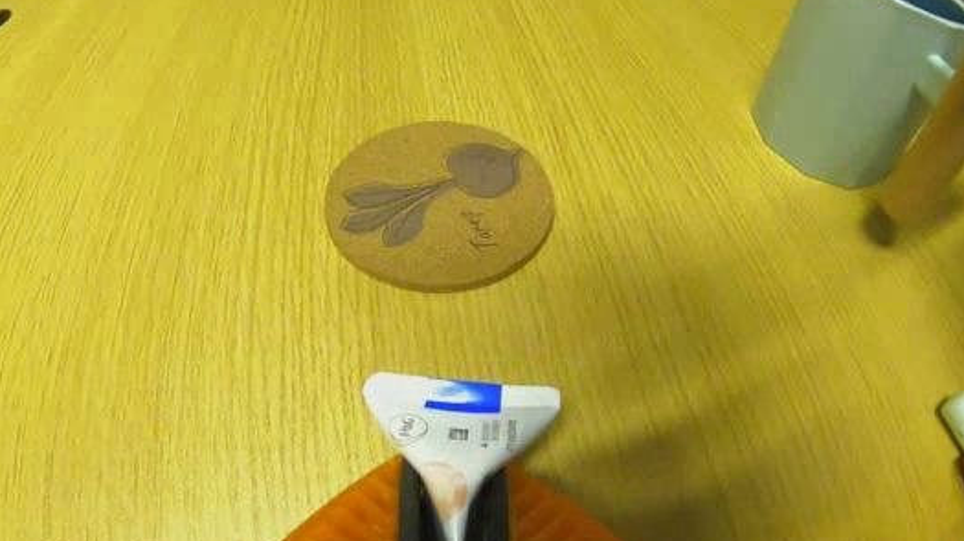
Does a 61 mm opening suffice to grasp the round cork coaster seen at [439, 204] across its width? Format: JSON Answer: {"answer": false}
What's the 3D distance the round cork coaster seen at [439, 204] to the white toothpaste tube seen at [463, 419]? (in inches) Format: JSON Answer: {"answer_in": 4.3}
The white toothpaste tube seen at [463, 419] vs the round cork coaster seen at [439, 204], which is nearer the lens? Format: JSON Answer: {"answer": "white toothpaste tube"}
